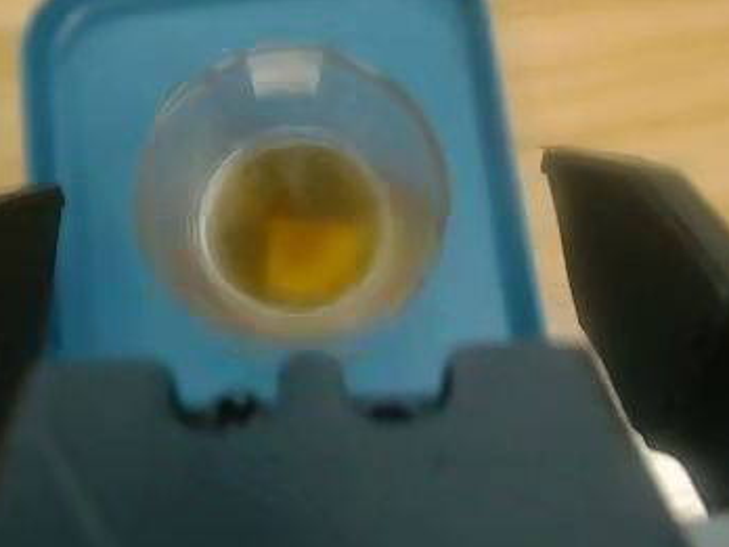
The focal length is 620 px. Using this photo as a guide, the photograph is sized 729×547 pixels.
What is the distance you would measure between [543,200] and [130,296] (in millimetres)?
153

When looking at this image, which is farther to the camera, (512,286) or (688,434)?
(512,286)

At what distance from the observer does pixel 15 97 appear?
219mm

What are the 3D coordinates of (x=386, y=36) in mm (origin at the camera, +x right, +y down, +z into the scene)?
(8, -89, 229)

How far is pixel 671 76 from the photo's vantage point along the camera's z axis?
0.236 metres

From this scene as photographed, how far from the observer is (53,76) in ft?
0.718

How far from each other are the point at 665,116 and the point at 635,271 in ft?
0.550

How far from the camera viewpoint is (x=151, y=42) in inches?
8.80

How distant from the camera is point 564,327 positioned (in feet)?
0.748

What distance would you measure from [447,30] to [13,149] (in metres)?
0.168

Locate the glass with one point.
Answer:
[290,151]

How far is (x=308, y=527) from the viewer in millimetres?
46

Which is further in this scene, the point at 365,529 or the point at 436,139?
the point at 436,139

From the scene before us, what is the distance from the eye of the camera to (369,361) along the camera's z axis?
22.2 centimetres

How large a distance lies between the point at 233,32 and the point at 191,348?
0.119 m

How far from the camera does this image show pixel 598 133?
0.233 m

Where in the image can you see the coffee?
(290, 233)

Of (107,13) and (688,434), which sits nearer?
(688,434)

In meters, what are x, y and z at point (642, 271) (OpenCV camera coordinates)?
(0.039, -0.001, 0.093)
